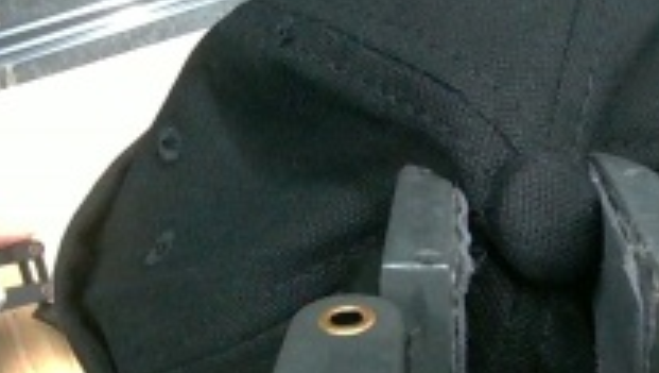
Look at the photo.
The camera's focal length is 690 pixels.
Is the point at (581,122) at less than 60 millimeters from the camera? Return a boolean.
=> false
How far away from the viewer does the point at (549,256) sit? [mm]
=> about 89 millimeters
Which of these two is further from the camera: the small top button at (545,215), the point at (412,71)?
=> the point at (412,71)
Which of the point at (224,192) or the point at (354,157) is the shorter distance from the camera?
=> the point at (354,157)
I'd like the distance from the camera to the point at (549,317). [mm]
=> about 92 millimeters
Where along the depth axis is the point at (428,176), counting from the camera? [mm]
=> about 104 millimeters
Please give distance of the point at (581,122) from the point at (549,317). [mm]
=> about 32 millimeters
How long would a straight line from the small top button at (545,215) to the point at (224,192) be? [mm]
=> about 71 millimeters
